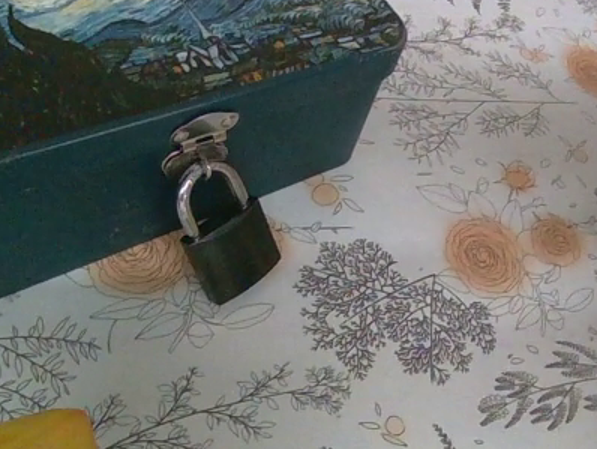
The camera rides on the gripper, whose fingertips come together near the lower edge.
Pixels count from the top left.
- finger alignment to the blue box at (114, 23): left 8 cm, then up 5 cm
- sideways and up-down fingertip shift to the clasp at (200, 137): left 6 cm, then up 1 cm
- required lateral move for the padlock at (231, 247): left
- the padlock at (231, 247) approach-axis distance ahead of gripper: 11 cm
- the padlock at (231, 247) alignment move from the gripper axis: left 5 cm, then down 3 cm
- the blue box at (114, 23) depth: 18 cm
